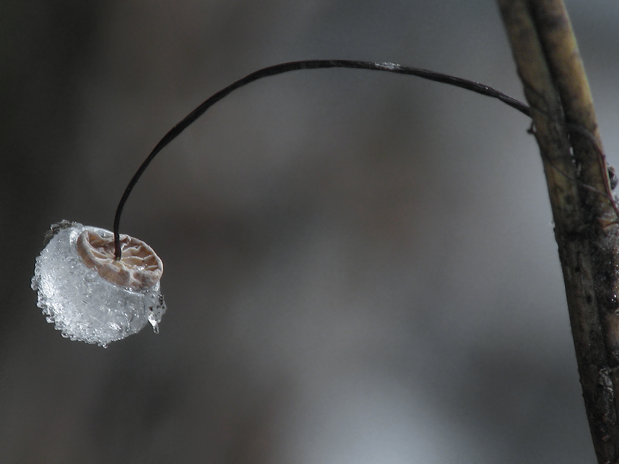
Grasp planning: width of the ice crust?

Around 13 mm

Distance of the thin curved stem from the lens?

Around 46 mm

